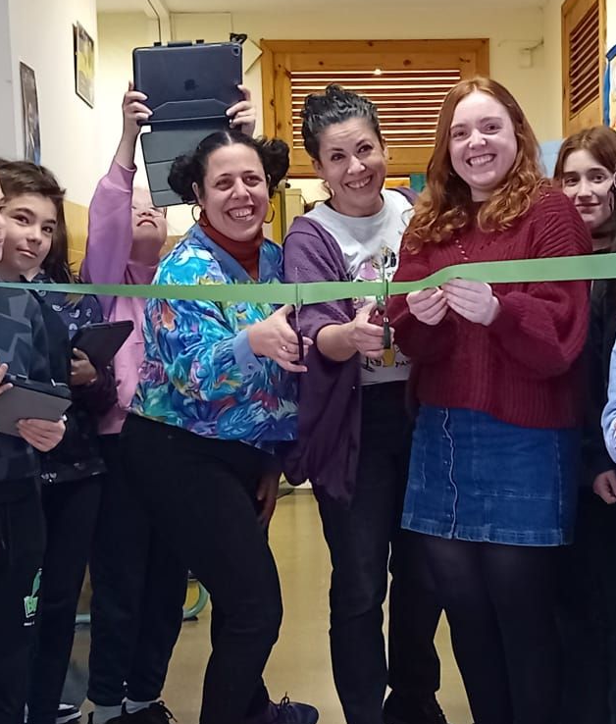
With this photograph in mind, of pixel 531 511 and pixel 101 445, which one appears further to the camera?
pixel 101 445

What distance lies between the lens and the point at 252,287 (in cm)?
254

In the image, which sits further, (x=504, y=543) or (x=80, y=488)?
(x=80, y=488)

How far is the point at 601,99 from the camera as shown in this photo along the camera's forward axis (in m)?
6.61

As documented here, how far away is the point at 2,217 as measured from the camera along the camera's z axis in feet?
8.50

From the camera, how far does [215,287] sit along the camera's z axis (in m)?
2.55

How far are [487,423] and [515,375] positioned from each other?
11cm

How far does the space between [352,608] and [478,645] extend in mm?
282

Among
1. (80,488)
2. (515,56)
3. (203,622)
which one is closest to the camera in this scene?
(80,488)

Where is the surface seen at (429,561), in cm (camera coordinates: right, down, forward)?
(24, 40, 258)

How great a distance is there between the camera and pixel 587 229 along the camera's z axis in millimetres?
2511

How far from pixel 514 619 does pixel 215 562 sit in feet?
2.04

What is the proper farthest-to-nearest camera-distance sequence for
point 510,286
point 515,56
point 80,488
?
point 515,56 > point 80,488 > point 510,286

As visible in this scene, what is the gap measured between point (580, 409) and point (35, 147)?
3379mm

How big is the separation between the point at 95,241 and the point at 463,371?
102 centimetres

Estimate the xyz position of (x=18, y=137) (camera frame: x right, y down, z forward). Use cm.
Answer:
(-109, -84, 512)

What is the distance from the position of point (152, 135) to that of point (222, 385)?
60 cm

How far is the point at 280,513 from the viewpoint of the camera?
23.7 feet

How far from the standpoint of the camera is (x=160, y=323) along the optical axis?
268 cm

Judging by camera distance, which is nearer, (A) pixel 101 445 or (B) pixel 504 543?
(B) pixel 504 543

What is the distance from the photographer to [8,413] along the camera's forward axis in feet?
7.68

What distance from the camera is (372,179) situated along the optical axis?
270cm

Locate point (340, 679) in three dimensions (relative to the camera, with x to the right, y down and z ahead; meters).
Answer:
(0.07, 0.68, 2.75)
